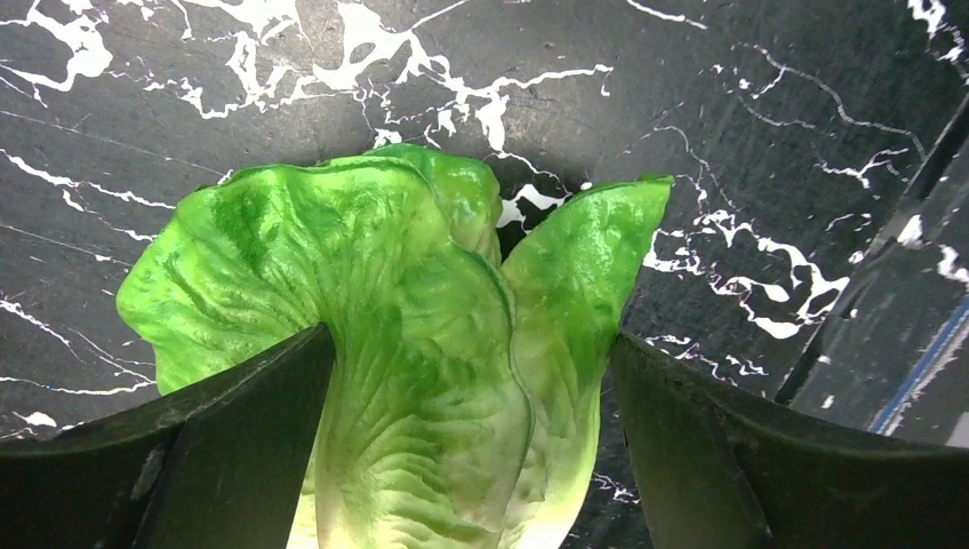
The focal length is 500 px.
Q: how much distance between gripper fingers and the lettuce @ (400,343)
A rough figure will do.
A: roughly 3 centimetres
